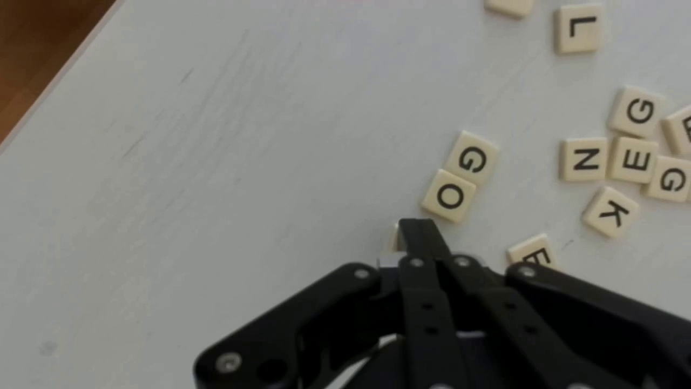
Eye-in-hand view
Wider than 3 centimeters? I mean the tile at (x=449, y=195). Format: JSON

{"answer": false}

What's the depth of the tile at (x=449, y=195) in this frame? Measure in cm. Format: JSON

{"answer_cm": 17.5}

